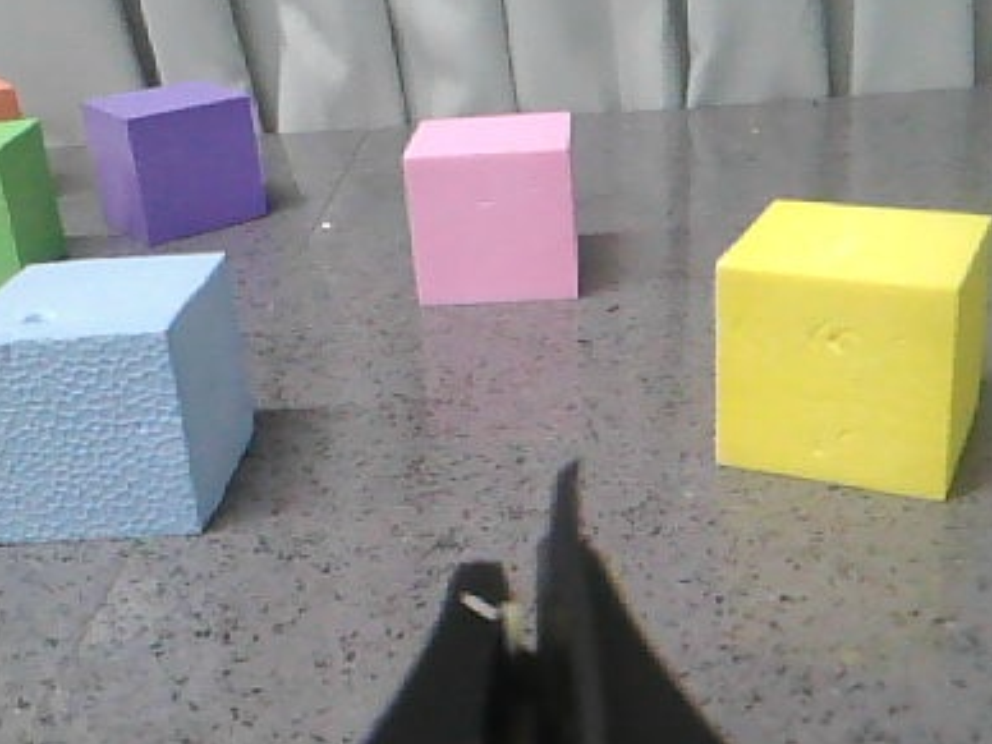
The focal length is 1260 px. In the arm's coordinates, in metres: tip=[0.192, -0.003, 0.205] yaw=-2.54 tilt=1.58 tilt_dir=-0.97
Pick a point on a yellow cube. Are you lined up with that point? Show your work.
Yellow cube: pixel (855, 348)
Spot straight below the gripper: below the image
Offset right in the image: about 0.078 m
Offset up in the image: about 0.201 m
Image right, in the arm's axes = (cos(yaw), sin(yaw)) = (cos(-2.54), sin(-2.54)) = (-0.824, -0.566)
Image up, in the arm's axes = (-sin(yaw), cos(yaw)) = (0.566, -0.824)
Move = offset right * image right + offset up * image up = 0.078 * (-0.824, -0.566) + 0.201 * (0.566, -0.824) = (0.049, -0.210) m
Target = tip + move = (0.192, -0.003) + (0.049, -0.210) = (0.241, -0.213) m
Length of the move = sqrt(0.049^2 + (-0.210)^2) = 0.216 m
Lined up (within 0.02 m)? 0.216 >= 0.02, so no
